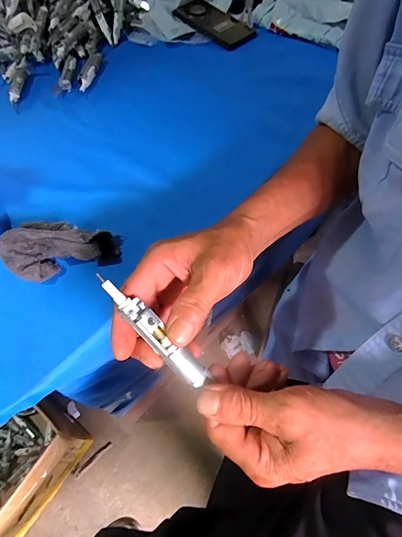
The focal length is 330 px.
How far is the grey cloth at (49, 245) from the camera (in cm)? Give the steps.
Endpoints: (6, 265), (118, 235)
True size ≈ 13.3 cm
Apparent size = √((118 − 6)² + (265 − 235)²) = 116 px
Distance = focal length × true size / apparent size = 330 × 13.3 / 116 = 37.8 cm
